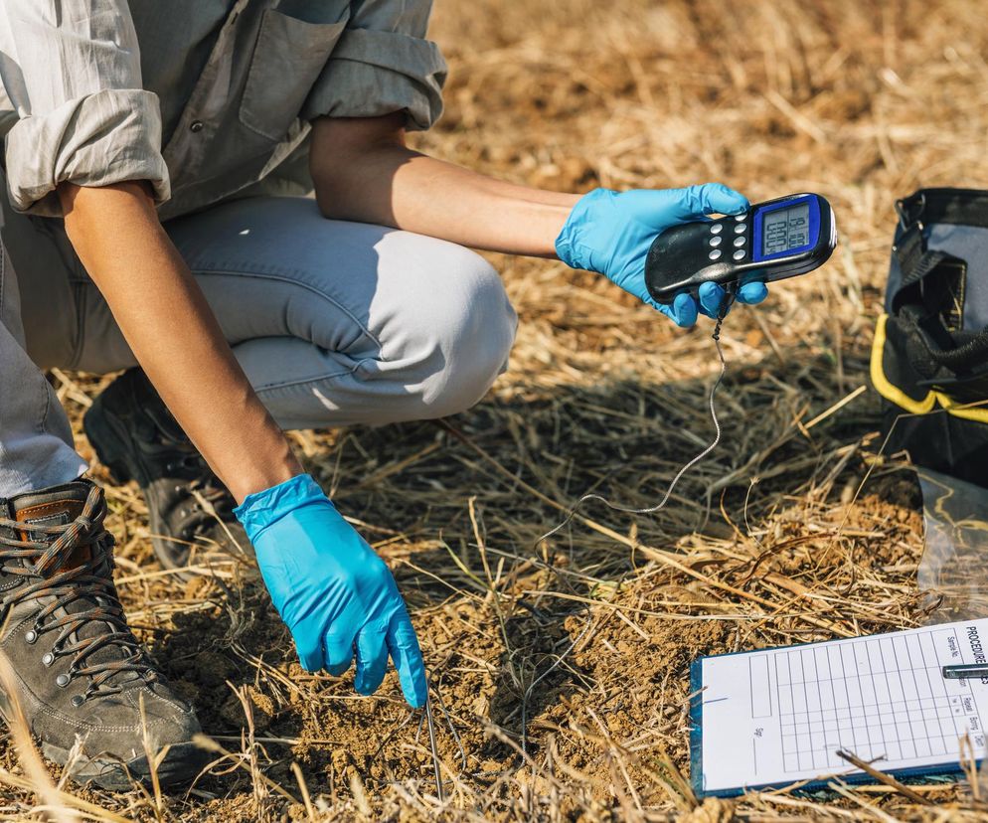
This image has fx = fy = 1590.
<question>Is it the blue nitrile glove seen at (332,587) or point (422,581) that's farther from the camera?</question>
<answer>point (422,581)</answer>
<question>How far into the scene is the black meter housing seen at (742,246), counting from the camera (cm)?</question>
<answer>122.0 centimeters</answer>
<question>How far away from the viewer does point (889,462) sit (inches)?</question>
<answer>57.0 inches</answer>
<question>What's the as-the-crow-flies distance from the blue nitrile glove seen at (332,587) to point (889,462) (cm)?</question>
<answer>57.4 centimeters</answer>
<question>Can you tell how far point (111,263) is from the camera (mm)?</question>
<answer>1128 millimeters</answer>
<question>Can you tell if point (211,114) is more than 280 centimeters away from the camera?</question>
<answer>no</answer>
